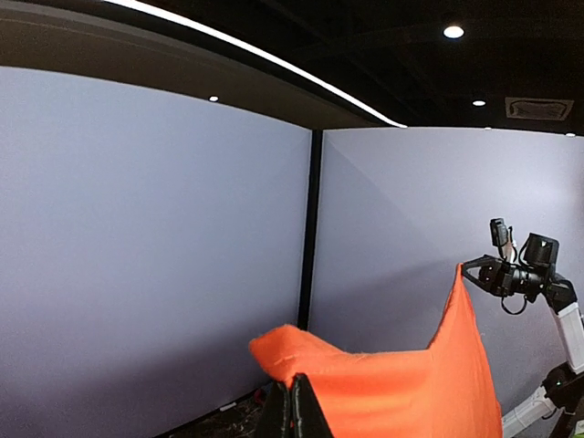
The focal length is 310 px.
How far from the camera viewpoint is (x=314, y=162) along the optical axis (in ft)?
3.682

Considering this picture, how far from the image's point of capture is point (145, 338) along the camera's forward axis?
27.50 inches

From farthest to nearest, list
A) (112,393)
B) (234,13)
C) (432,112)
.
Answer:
(432,112)
(234,13)
(112,393)

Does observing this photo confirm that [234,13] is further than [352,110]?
No

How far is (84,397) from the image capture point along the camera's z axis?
1.855 feet

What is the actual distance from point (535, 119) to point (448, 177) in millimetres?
3866

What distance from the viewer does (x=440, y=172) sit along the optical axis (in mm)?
831

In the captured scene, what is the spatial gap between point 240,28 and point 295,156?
1978 millimetres

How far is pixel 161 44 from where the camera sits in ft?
6.822

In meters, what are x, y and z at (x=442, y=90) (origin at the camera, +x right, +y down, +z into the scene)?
(2.058, -1.684, 3.485)

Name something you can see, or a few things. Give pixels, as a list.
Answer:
- orange cloth (383, 388)

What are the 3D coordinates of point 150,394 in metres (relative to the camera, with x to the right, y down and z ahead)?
(-0.366, 0.476, 0.710)

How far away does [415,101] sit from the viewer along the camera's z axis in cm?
395.7

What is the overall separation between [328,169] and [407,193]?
1.011 feet

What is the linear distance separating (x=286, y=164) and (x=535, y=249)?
77.5cm

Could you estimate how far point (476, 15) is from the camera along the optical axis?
1.761 m

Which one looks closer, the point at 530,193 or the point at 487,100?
the point at 530,193

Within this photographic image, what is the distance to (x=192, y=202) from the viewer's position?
30.47 inches
